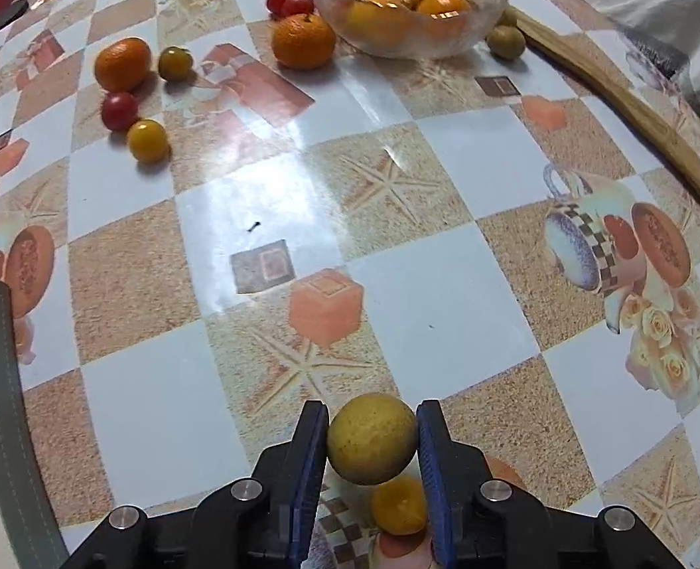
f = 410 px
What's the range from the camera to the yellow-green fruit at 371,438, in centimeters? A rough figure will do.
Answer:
The depth of the yellow-green fruit at 371,438 is 10 centimeters.
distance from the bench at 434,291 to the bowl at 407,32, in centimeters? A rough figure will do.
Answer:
The direct distance between the bench at 434,291 and the bowl at 407,32 works out to 14 centimeters.
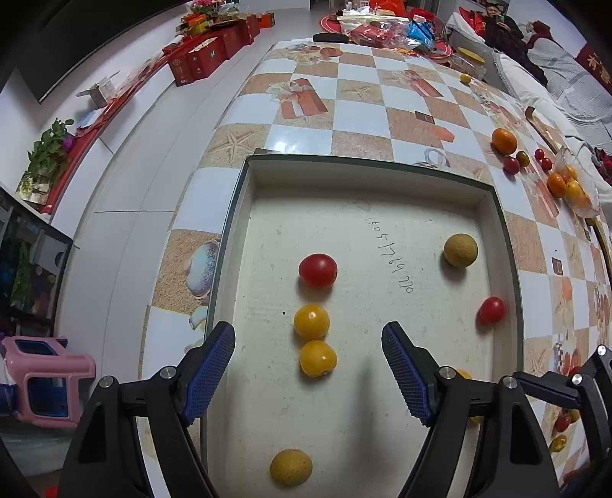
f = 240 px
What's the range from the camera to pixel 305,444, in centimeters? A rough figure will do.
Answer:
The depth of pixel 305,444 is 12 centimeters.
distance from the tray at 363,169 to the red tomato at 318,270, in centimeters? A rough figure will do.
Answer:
The direct distance between the tray at 363,169 and the red tomato at 318,270 works out to 8 centimeters.
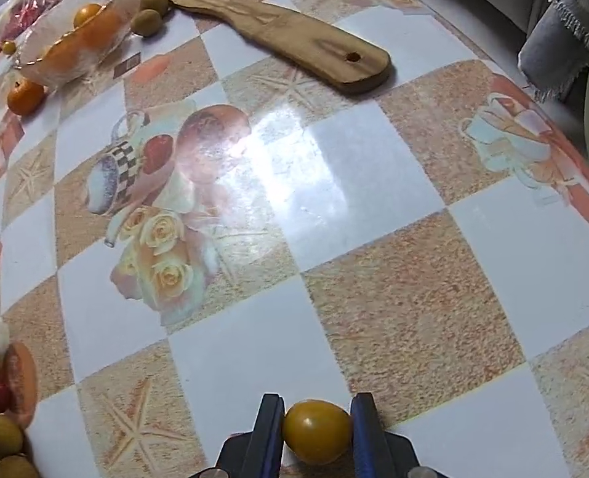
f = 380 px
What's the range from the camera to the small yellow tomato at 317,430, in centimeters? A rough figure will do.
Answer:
The depth of the small yellow tomato at 317,430 is 10 centimeters.
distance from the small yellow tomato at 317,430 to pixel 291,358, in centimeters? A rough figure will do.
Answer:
The direct distance between the small yellow tomato at 317,430 and pixel 291,358 works out to 4 centimeters.
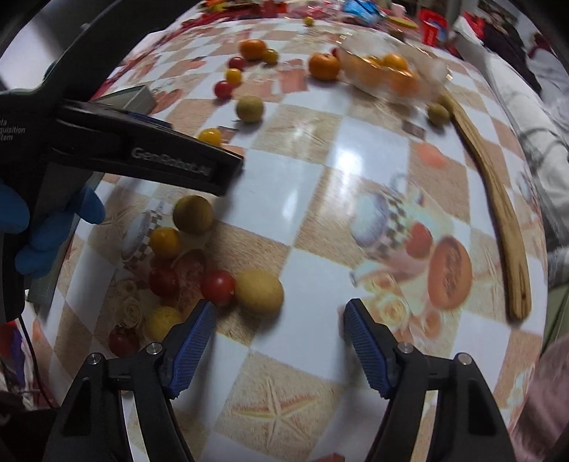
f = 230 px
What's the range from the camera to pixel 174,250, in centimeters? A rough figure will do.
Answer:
The depth of pixel 174,250 is 13 centimeters.
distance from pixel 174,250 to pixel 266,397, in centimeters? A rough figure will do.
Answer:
The direct distance between pixel 174,250 and pixel 266,397 works out to 11 centimeters.
